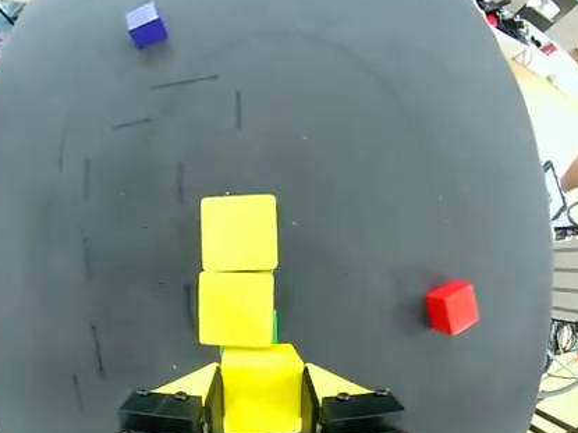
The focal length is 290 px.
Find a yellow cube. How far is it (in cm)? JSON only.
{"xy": [240, 235], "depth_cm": 11.6}
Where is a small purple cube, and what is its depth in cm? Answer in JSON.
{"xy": [146, 28], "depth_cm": 18.5}
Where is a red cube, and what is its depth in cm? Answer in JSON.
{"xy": [453, 312], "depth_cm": 17.3}
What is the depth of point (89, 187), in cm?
20.7
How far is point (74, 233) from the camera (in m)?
0.21
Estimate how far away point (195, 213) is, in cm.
20.6
